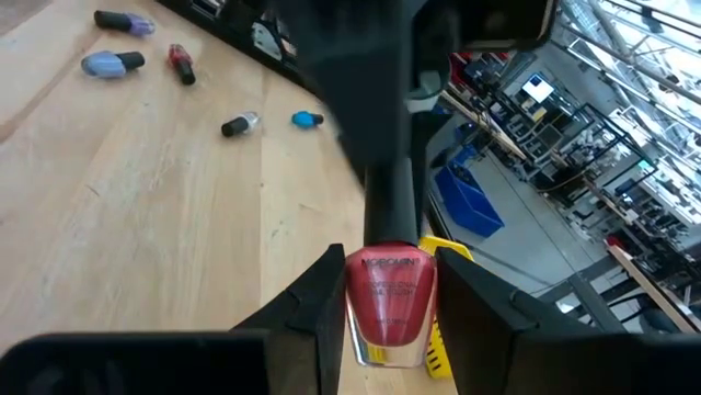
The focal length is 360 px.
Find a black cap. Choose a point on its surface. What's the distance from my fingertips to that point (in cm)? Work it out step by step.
Where the fingertips would meet: at (386, 259), depth ≈ 10.9 cm
Black cap: at (234, 126), depth ≈ 38.7 cm
Forward = object depth - fingertip depth = 38.7 - 10.9 = 27.8 cm
Right of the fingertips ≈ -13.9 cm
Down from the fingertips ≈ -9.7 cm
Straight-line distance = √(forward² + right² + down²) = √(27.8² + (-13.9)² + (-9.7)²) = 32.6 cm
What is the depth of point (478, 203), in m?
3.187
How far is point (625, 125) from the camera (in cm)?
487.6
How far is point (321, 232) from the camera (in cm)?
38.3
